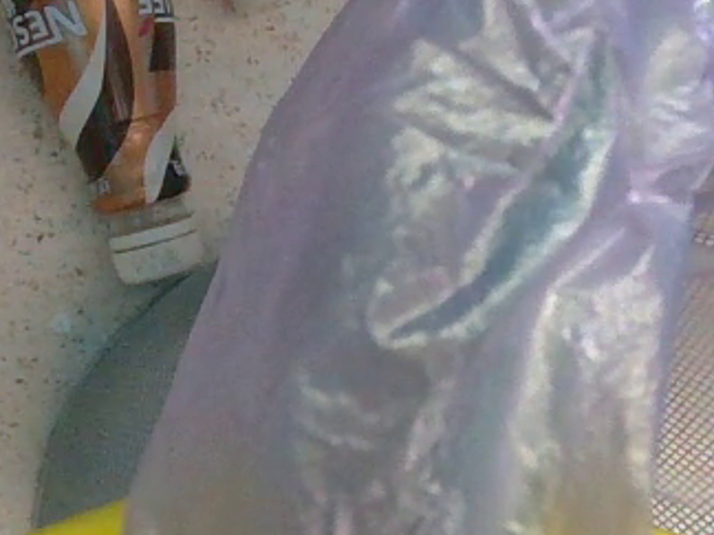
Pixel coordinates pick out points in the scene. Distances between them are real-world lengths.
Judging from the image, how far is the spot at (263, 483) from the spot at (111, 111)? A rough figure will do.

25 centimeters

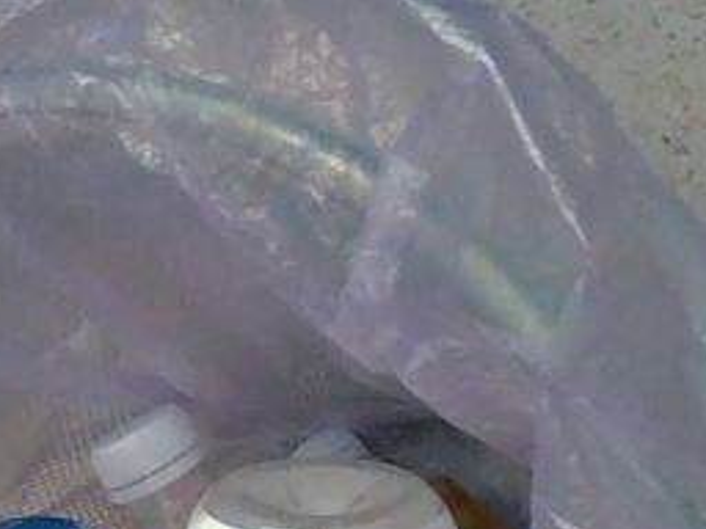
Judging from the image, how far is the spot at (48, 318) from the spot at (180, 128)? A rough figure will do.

12 centimeters

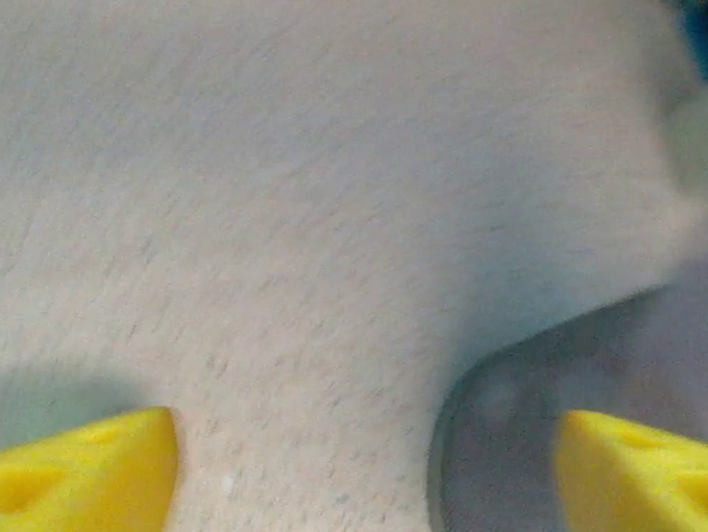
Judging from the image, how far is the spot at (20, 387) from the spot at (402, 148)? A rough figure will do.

31 centimeters

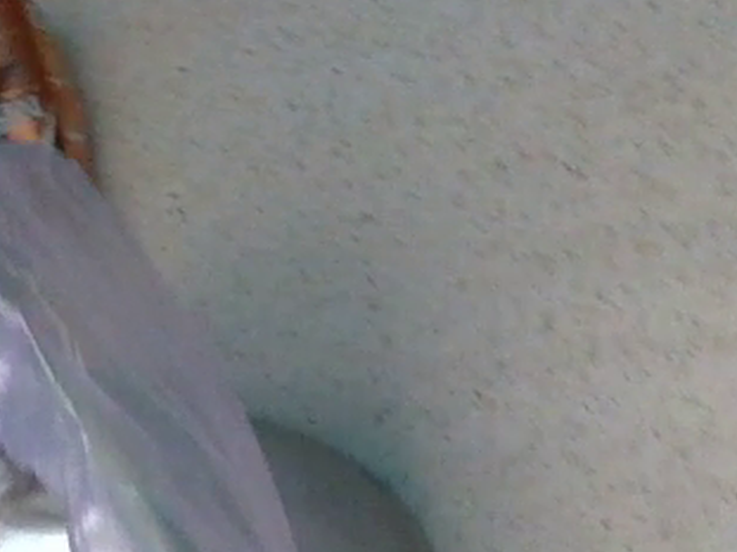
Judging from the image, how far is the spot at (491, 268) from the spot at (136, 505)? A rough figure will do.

31 centimeters

